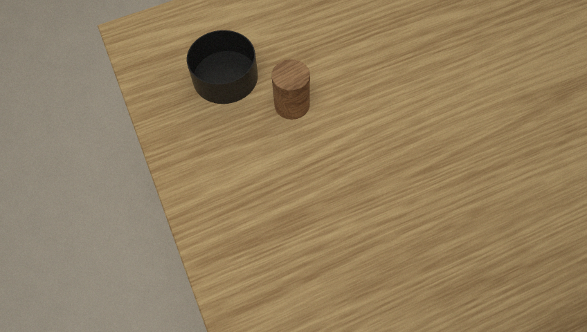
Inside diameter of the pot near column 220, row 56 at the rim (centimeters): 11.2
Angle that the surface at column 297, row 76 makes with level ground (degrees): 0
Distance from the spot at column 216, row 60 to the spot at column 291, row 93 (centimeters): 20.0
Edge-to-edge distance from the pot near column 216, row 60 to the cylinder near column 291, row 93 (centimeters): 4.5
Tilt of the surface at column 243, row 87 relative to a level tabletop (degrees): 90
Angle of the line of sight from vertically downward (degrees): 28
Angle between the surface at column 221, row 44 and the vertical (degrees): 0
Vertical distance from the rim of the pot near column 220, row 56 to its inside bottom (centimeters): 5.3
